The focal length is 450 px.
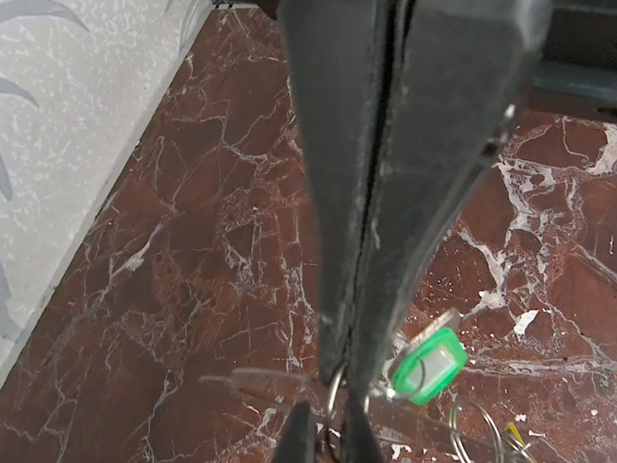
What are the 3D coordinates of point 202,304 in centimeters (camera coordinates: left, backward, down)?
(11.8, -52.9, 7.3)

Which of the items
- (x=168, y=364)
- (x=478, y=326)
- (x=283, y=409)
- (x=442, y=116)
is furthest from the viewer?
(x=168, y=364)

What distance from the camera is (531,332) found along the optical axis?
0.40 meters

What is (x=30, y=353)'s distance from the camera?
1.909 ft

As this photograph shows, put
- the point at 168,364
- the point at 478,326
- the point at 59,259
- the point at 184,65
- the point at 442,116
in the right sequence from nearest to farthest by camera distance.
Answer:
the point at 442,116 < the point at 478,326 < the point at 168,364 < the point at 59,259 < the point at 184,65

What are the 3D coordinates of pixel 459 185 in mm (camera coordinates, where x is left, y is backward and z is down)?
(-27, -78, -8)

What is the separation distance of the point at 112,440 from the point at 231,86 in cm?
44.4

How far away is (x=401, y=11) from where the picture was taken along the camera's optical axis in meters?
0.08

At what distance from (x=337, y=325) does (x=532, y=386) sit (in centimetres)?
35.9

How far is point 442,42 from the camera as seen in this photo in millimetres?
71

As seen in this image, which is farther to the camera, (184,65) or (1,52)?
(184,65)

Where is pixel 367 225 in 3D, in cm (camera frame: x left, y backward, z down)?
(-1.2, -9.0, -0.2)

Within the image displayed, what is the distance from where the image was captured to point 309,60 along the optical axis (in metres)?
0.08

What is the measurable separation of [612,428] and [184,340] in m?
0.41

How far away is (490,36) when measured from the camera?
6.7 cm

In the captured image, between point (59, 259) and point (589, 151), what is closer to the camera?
point (589, 151)

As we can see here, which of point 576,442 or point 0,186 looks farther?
point 0,186

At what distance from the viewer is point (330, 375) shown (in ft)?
0.33

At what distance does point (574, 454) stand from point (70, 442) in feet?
1.58

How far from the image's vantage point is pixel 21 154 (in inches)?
22.86

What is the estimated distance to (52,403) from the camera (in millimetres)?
542

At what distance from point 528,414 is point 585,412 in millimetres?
42

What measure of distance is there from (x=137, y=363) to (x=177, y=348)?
0.05m
